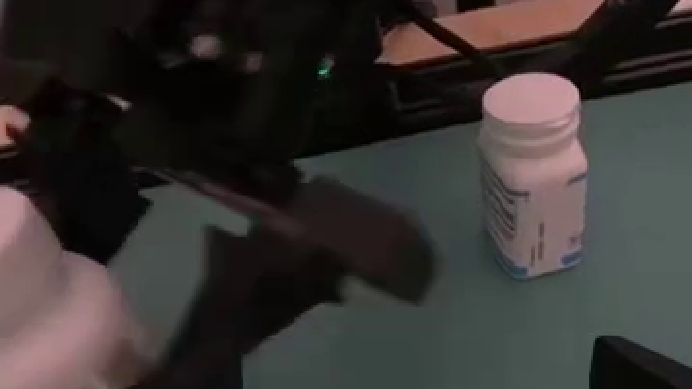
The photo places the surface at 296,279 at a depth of 18 cm.
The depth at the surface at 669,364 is 9 cm.
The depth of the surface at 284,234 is 18 cm.
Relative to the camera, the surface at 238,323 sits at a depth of 18 cm.
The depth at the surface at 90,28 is 17 cm.
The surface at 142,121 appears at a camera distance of 19 cm.
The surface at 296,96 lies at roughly 18 cm from the camera.
